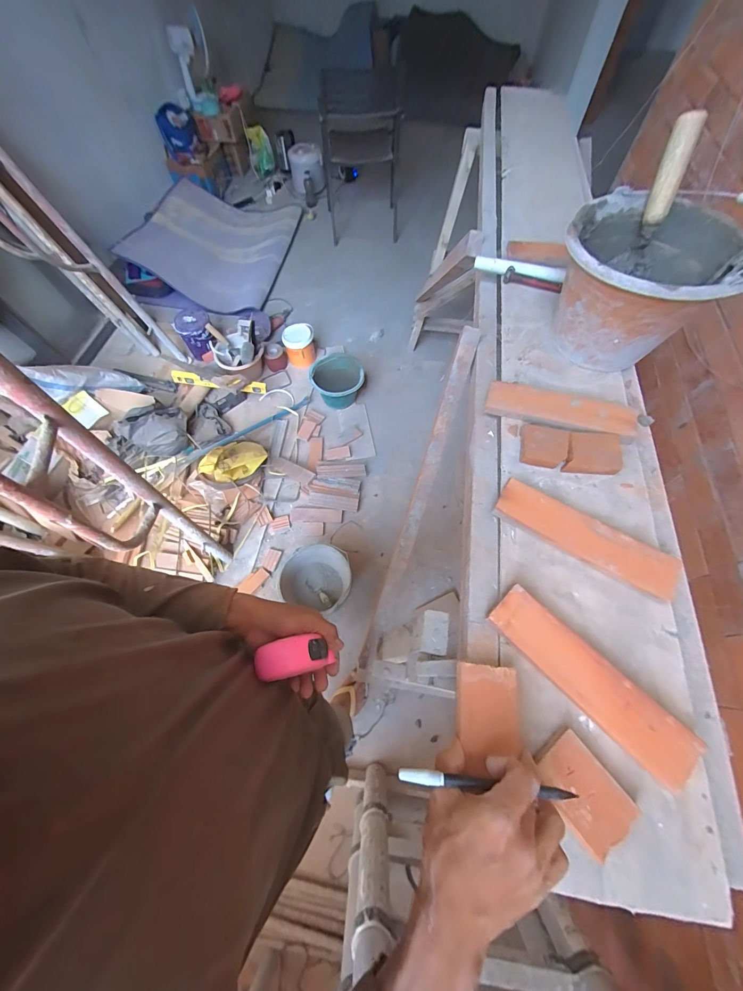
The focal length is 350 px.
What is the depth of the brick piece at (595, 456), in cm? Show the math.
Edges: (562, 466), (622, 466)
True size across the view ≈ 8.8 cm
Apparent size = 622 - 562 = 60 px
Distance from the camera = focal length * true size / apparent size = 350 * 8.8 / 60 = 51.3 cm
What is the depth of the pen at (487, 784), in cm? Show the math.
Edges: (397, 776), (576, 794)
True size across the view ≈ 16.0 cm
Apparent size = sqrt((576 - 397)^2 + (794 - 776)^2) = 180 px
Distance from the camera = focal length * true size / apparent size = 350 * 16.0 / 180 = 31.1 cm
